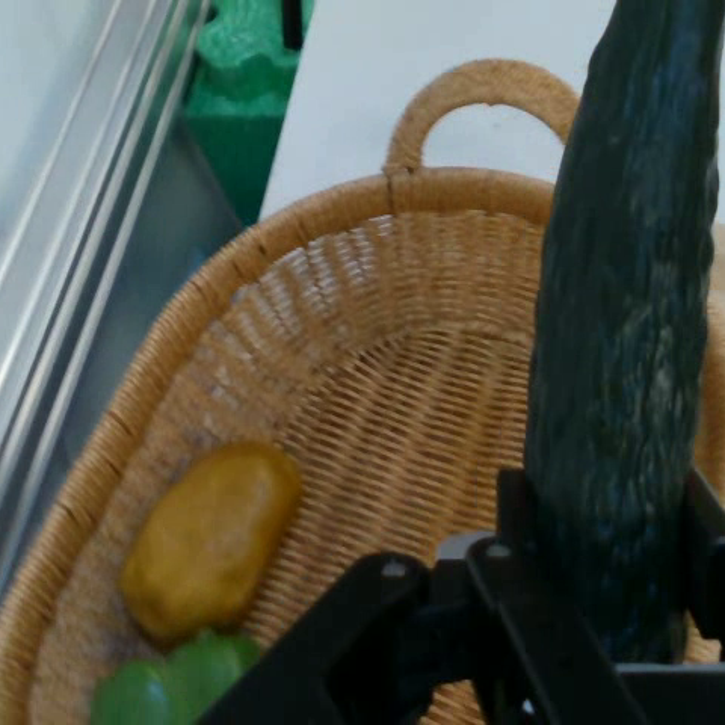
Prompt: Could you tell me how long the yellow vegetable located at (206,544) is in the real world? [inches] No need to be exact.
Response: I'd guess 4in.

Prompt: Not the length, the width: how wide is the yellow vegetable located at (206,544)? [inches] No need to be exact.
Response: Something like 2in.

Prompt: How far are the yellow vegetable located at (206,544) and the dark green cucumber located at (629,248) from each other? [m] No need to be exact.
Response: 0.28m

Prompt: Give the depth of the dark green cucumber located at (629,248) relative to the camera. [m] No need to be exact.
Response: 0.15m or so.

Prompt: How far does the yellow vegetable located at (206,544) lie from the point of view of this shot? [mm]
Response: The camera is 379mm from the yellow vegetable located at (206,544).

